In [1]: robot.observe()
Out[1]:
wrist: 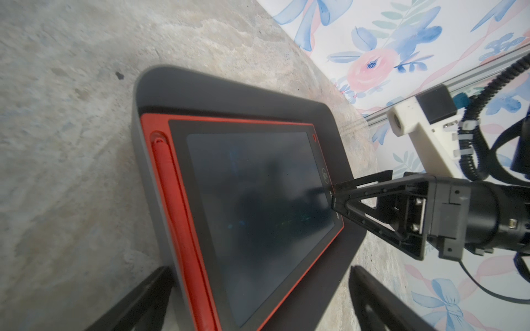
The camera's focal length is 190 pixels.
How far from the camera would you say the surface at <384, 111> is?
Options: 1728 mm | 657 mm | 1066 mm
657 mm
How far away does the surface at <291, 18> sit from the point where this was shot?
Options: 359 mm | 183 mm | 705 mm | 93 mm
359 mm
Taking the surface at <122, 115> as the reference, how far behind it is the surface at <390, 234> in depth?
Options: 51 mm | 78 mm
51 mm
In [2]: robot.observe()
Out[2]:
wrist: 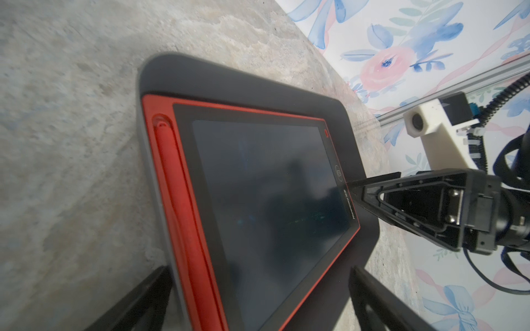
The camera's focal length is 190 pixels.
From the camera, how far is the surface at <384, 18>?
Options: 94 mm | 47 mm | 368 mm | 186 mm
368 mm
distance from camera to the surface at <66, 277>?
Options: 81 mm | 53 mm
81 mm
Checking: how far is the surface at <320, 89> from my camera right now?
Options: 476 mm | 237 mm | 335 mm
335 mm
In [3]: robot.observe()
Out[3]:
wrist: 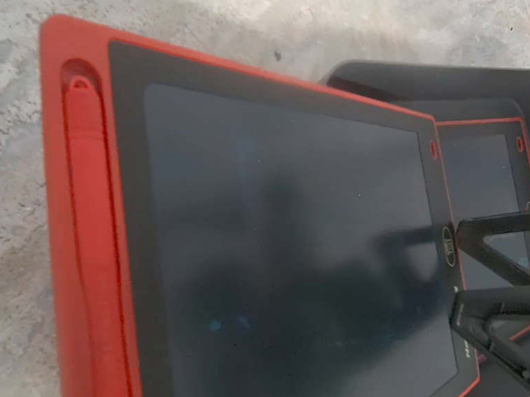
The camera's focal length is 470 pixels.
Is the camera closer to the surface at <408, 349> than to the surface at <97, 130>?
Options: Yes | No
No
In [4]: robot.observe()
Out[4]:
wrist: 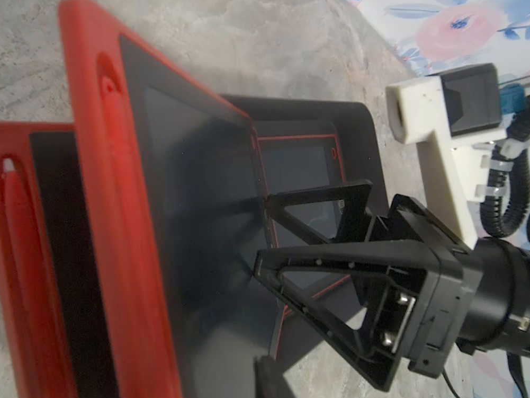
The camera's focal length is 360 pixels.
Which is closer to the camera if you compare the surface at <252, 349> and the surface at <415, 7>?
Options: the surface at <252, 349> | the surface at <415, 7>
the surface at <252, 349>
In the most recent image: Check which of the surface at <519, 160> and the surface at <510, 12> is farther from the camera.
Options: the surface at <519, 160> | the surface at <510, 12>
the surface at <510, 12>
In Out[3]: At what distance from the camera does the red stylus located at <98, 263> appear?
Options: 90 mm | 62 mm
90 mm
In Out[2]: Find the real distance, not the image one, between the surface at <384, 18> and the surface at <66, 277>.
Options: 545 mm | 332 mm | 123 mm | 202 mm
545 mm
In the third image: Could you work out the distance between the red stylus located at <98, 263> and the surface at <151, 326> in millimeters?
16 mm
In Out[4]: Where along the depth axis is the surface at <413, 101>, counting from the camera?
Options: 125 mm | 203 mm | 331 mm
203 mm
